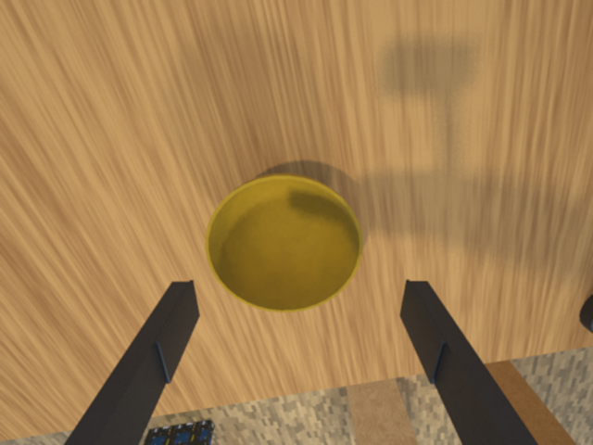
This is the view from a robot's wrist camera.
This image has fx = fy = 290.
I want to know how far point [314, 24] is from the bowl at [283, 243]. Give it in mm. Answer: 210 mm
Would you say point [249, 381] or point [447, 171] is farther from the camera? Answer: point [249, 381]
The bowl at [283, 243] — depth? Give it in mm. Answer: 325 mm
